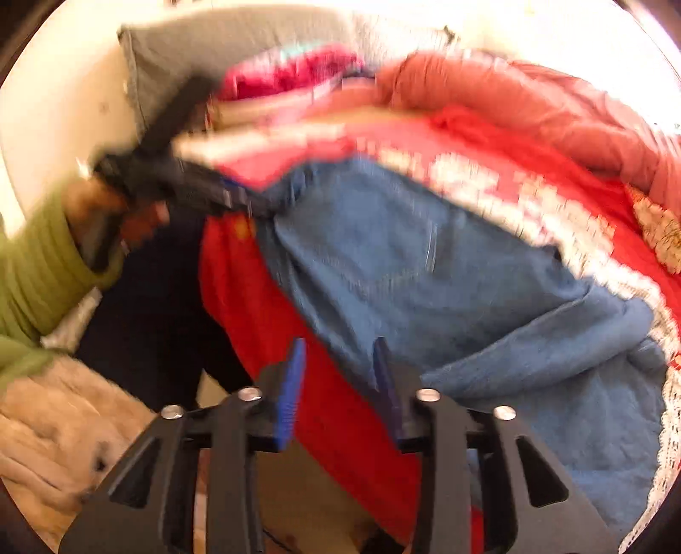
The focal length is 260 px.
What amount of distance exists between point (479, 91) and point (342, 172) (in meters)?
0.582

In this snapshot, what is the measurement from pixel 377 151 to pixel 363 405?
38.8 centimetres

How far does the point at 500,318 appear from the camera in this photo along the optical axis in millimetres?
138

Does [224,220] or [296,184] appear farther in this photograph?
[224,220]

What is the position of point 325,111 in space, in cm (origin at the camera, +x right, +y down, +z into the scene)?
(-4.5, -54.6, 72.6)

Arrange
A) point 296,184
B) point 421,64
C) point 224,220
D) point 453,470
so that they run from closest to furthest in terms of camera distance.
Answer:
1. point 453,470
2. point 296,184
3. point 224,220
4. point 421,64

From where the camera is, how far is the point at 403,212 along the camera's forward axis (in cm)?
21.0

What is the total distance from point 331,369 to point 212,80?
208mm

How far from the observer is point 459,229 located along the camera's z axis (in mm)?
196

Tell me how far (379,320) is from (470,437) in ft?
0.316

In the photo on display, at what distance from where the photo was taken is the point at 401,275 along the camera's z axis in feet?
0.563

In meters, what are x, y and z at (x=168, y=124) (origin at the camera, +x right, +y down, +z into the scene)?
(-0.117, -0.105, 0.125)

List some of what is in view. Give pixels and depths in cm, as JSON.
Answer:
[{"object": "pants", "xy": [425, 277], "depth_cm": 16.9}]

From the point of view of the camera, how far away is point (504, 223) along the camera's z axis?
248 mm

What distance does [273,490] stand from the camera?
428mm

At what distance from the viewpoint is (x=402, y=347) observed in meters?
0.142

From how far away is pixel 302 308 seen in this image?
0.531 ft

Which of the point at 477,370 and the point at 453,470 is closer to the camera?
the point at 453,470
